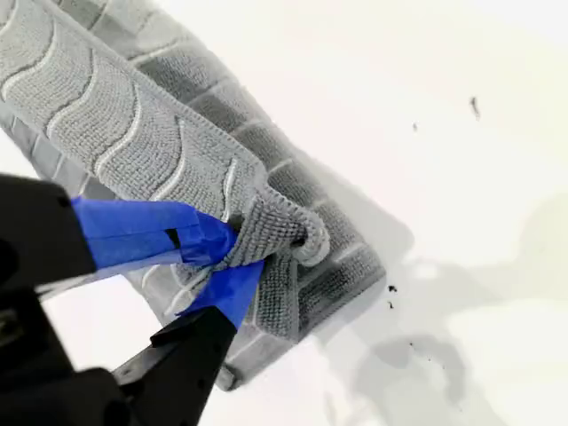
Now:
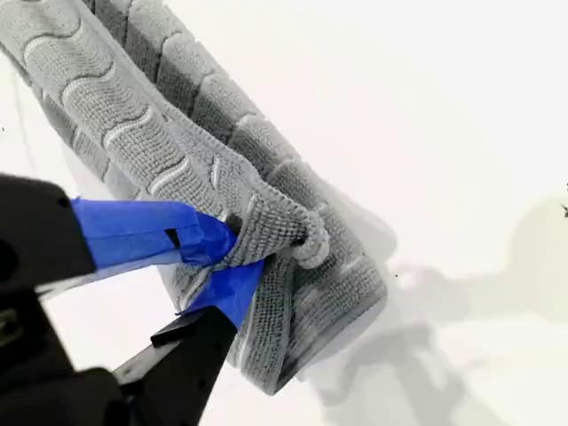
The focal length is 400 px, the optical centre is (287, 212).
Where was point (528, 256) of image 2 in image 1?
[387, 344]
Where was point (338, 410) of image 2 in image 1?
out of view
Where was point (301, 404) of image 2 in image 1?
out of view
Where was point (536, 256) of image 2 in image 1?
[392, 343]
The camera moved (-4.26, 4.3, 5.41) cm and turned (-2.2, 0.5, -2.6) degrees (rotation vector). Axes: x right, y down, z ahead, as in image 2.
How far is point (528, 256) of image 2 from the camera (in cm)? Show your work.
Same point in image 1: (387, 344)
Lens distortion: small
Corrected for the turn = (387, 344) rotated by (2.2, -0.5, 2.6) degrees = (376, 331)
Parallax in x = 376 - 528 = -152 px
Pixels from centre = 376 - 287 = 89 px
Depth = (focal length * move right - pixels from centre * move ahead) / parallax = (400 * (-4.26) - 89 * 5.41) / (-152) = (-1704 - 481.49) / (-152) = -2185.49 / (-152) = 14.4 cm
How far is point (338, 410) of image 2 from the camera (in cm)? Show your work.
Same point in image 1: out of view, so can't triangulate
Depth by eye: about 19.8 cm
